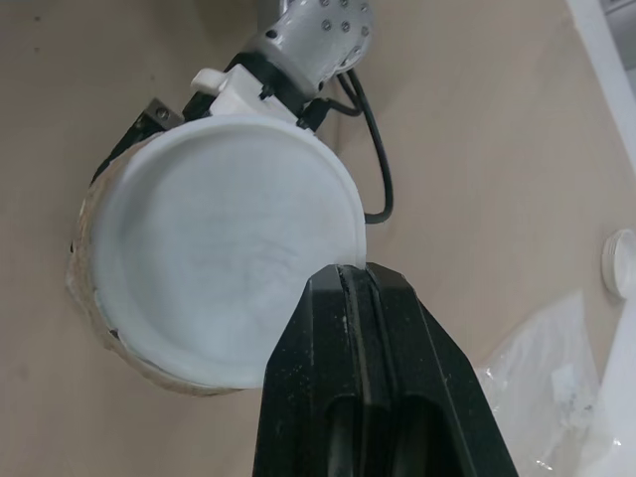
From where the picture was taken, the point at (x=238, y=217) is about 10.1 cm away.
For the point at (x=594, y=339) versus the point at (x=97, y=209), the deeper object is the point at (x=594, y=339).
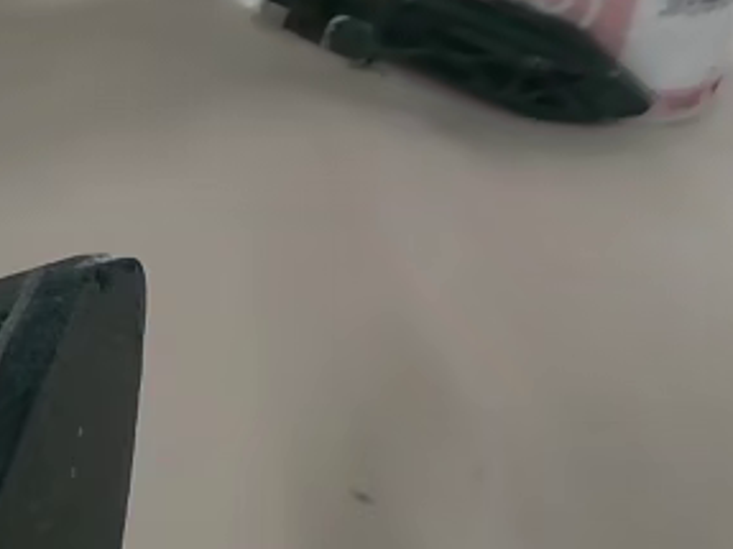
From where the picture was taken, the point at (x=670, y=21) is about 25.0 cm away.
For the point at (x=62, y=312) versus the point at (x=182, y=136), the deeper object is the point at (x=182, y=136).
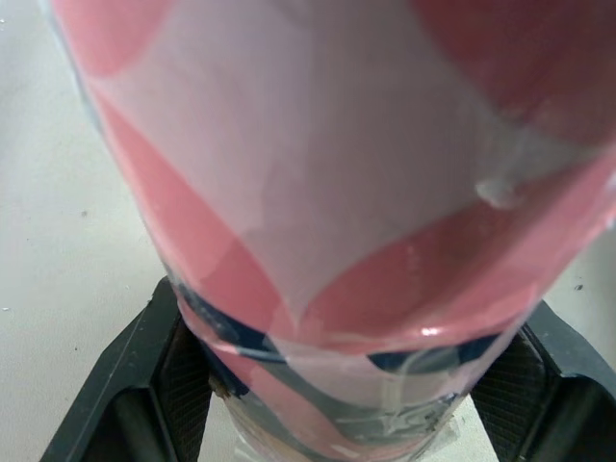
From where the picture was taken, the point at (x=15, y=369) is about 10.8 cm away.
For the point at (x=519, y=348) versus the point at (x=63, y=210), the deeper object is the point at (x=63, y=210).
